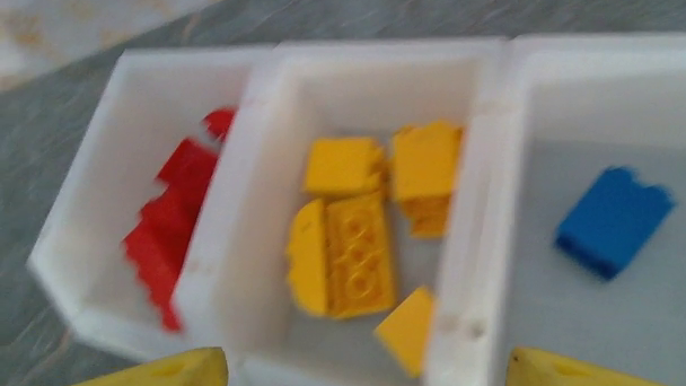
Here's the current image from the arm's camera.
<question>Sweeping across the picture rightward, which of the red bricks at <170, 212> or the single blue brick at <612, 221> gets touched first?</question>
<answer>the red bricks</answer>
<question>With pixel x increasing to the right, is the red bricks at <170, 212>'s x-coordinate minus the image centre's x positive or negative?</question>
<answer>negative</answer>
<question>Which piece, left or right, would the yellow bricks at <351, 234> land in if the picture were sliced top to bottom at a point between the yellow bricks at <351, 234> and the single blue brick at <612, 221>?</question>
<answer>left</answer>
